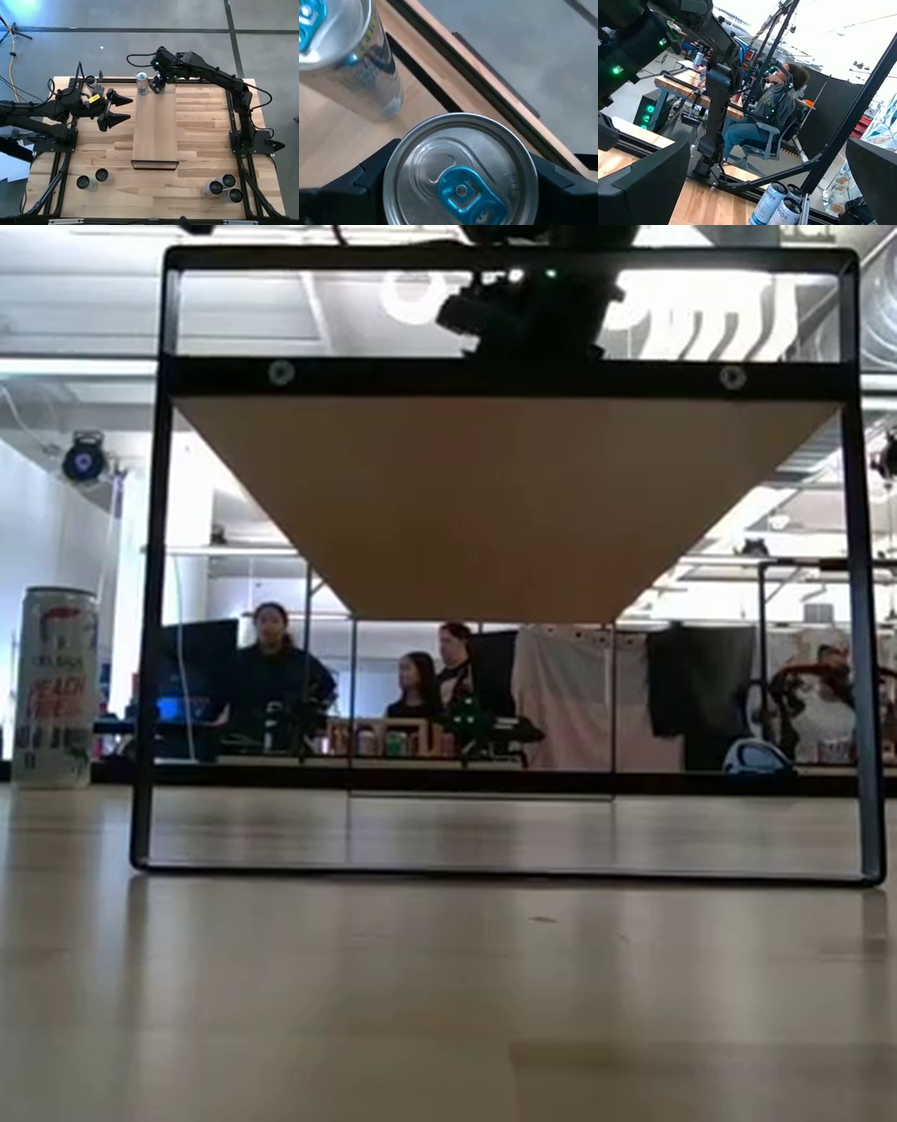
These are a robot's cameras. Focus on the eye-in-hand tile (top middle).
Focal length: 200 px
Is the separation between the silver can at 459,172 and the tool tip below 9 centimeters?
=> yes
